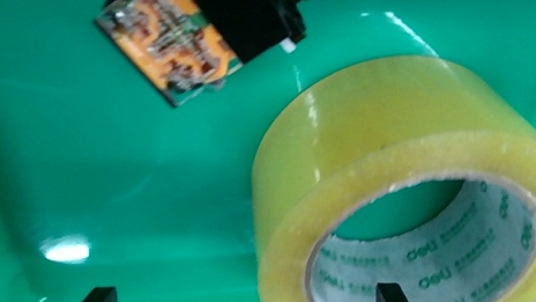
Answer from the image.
Was the camera aimed too far right to have the tape centred?
A. yes
B. no
B. no
Relative to the smooth green plastic tray seen at 46,154, is steering to the left a move toward or away from it?
A. toward
B. away from
A. toward
